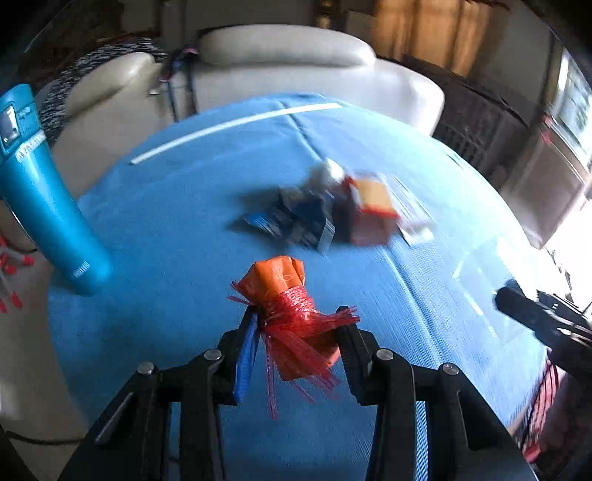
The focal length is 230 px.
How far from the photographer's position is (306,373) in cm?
9.6

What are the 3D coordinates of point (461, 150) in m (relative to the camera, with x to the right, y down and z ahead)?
(1.419, -0.887, 1.400)

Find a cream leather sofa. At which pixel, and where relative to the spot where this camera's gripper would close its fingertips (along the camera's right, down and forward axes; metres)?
[296,63], offset (0.003, -0.586, 0.355)

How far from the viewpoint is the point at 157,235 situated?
0.223 meters

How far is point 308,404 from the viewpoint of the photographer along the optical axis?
0.139m

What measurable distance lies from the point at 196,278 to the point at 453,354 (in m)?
0.256

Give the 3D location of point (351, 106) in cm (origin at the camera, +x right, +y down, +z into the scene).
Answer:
(17.1, -45.6, 57.8)

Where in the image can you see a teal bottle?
[41, 196]

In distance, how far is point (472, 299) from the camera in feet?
0.654

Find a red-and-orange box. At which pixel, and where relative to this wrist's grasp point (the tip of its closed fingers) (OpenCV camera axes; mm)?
[370, 211], offset (70, -75, 72)

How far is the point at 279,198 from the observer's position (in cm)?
25.8

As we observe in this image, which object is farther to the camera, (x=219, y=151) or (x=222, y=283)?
(x=219, y=151)

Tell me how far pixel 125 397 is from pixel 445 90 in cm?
243.1

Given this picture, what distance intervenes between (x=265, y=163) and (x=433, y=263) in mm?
266

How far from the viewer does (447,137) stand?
151.5cm

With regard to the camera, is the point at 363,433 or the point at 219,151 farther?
the point at 219,151

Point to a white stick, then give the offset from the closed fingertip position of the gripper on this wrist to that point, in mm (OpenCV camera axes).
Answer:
(237, 122), offset (-127, -320, 293)

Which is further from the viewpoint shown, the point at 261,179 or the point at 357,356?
the point at 261,179

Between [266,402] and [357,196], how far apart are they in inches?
7.70

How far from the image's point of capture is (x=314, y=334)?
0.102 metres

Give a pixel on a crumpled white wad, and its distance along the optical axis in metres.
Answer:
(326, 170), 0.237 metres

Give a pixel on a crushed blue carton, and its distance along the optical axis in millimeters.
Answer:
(296, 222), 233 millimeters

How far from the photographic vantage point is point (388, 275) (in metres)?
0.213
